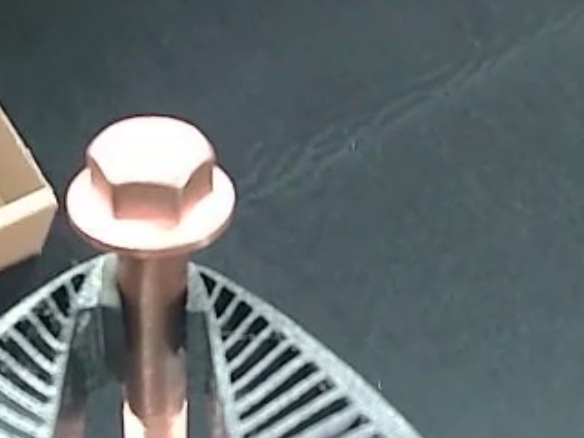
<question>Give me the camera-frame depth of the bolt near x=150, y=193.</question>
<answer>Its depth is about 10.5 centimetres.</answer>
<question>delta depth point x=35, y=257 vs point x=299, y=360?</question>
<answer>Roughly 21.0 centimetres farther from the camera.</answer>
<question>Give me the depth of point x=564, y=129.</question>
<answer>About 51.5 centimetres from the camera.</answer>
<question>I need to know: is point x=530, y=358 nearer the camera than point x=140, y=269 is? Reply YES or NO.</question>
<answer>NO</answer>
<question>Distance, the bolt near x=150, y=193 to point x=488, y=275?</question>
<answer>It comes to 33.7 centimetres.</answer>
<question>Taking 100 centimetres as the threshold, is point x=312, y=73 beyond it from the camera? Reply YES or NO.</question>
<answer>NO</answer>
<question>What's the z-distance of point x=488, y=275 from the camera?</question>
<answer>It's about 42.0 centimetres away.</answer>
